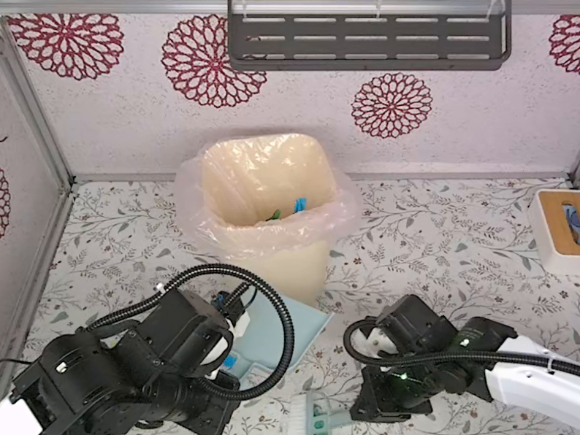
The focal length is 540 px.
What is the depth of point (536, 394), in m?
0.540
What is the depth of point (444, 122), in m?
1.179
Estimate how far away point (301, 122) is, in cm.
117.2
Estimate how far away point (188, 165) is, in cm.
90.9
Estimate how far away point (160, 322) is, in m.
0.480
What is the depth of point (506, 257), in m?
1.102
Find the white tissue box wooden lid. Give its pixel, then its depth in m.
(574, 233), 1.111 m
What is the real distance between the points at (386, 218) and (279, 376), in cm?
70.7
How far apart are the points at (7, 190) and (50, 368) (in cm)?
74.2
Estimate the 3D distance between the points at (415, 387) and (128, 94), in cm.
80.2
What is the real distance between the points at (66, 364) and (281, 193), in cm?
58.2
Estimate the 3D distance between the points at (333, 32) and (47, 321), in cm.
73.6
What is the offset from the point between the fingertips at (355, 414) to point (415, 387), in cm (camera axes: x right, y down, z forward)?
6.4, -7.2, -11.3
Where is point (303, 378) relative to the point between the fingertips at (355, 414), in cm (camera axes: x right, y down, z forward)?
-7.5, -1.5, 13.8
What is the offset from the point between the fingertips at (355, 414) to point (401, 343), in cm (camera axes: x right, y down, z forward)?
4.4, -13.1, -12.8
